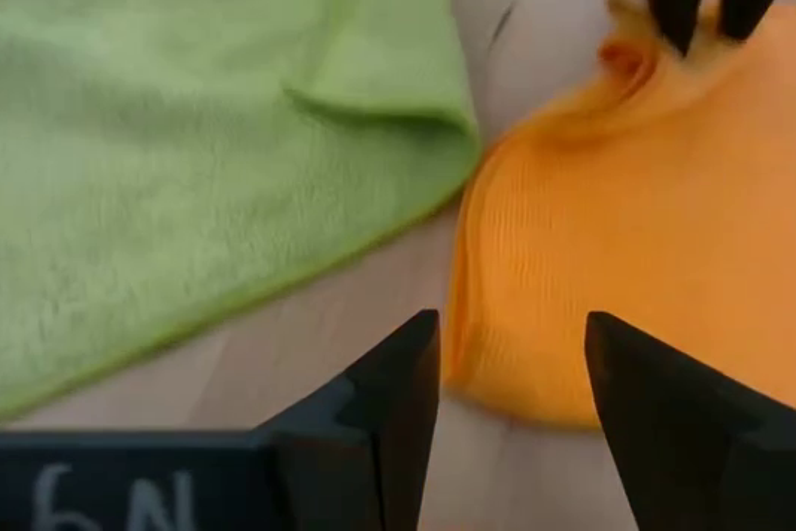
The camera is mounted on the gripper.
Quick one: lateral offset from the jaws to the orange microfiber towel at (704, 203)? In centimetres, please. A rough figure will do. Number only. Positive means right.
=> +8
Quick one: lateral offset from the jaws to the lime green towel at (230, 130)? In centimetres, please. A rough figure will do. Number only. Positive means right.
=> -9
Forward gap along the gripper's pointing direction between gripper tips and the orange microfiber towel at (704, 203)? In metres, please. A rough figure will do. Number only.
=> 0.07
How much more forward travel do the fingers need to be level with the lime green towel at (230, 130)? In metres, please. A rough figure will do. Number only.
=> 0.07
